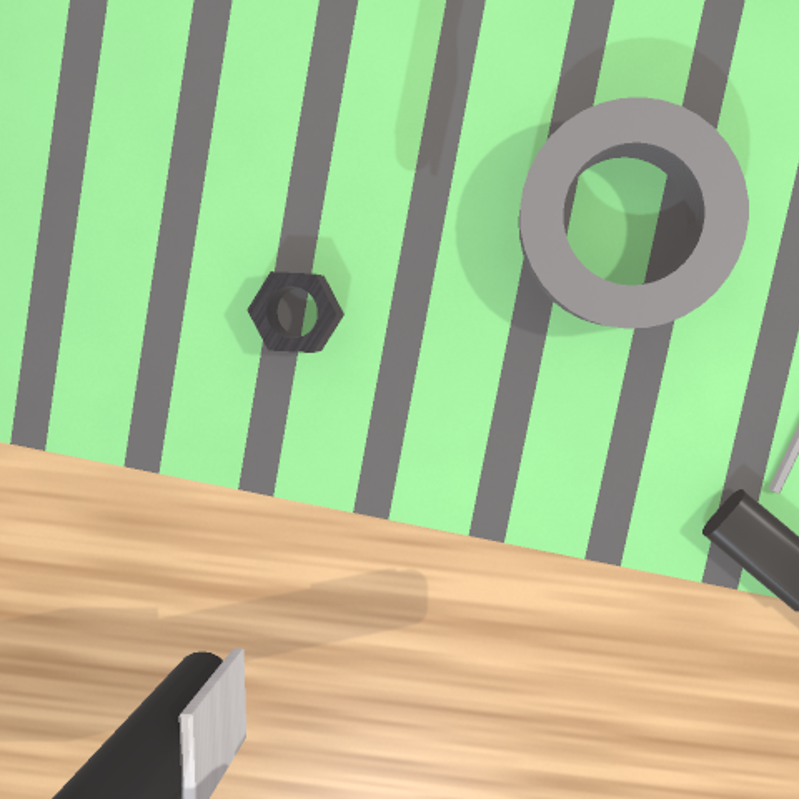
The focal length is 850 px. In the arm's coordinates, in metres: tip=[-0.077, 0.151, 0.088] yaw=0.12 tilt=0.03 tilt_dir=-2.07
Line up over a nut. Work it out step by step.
Nut: at (270, 312)
Spot straight below the gripper: (536, 522)
Gap right in the image ~ -0.066 m
Gap up in the image ~ 0.055 m
Image right, in the arm's axes = (cos(yaw), sin(yaw)) = (cos(0.12), sin(0.12)) = (0.993, 0.120)
Image up, in the arm's axes = (-sin(yaw), cos(yaw)) = (-0.120, 0.993)
Move = gap right * image right + gap up * image up = -0.066 * (0.993, 0.120) + 0.055 * (-0.120, 0.993) = (-0.072, 0.047) m
Target = tip + move = (-0.077, 0.151) + (-0.072, 0.047) = (-0.149, 0.198) m
Length of the move = sqrt((-0.072)**2 + 0.047**2) = 0.086 m
Lined up before the move (within 0.02 m)? 0.086 >= 0.02, so no
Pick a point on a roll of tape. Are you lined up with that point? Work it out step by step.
Roll of tape: at (693, 177)
Spot straight below the gripper: (536, 522)
Gap right in the image ~ 0.036 m
Gap up in the image ~ 0.084 m
Image right, in the arm's axes = (cos(yaw), sin(yaw)) = (cos(0.12), sin(0.12)) = (0.993, 0.120)
Image up, in the arm's axes = (-sin(yaw), cos(yaw)) = (-0.120, 0.993)
Move = gap right * image right + gap up * image up = 0.036 * (0.993, 0.120) + 0.084 * (-0.120, 0.993) = (0.026, 0.088) m
Target = tip + move = (-0.077, 0.151) + (0.026, 0.088) = (-0.051, 0.239) m
Length of the move = sqrt(0.026**2 + 0.088**2) = 0.092 m
Lined up (within 0.02 m)? 0.092 >= 0.02, so no
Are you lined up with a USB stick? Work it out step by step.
USB stick: at (783, 563)
Spot straight below the gripper: (536, 522)
Gap right in the image ~ 0.061 m
Gap up in the image ~ -0.008 m
Image right, in the arm's axes = (cos(yaw), sin(yaw)) = (cos(0.12), sin(0.12)) = (0.993, 0.120)
Image up, in the arm's axes = (-sin(yaw), cos(yaw)) = (-0.120, 0.993)
Move = gap right * image right + gap up * image up = 0.061 * (0.993, 0.120) + (-0.008) * (-0.120, 0.993) = (0.062, -0.001) m
Target = tip + move = (-0.077, 0.151) + (0.062, -0.001) = (-0.015, 0.150) m
Length of the move = sqrt(0.062**2 + (-0.001)**2) = 0.062 m
Lined up (within 0.02 m)? 0.062 >= 0.02, so no
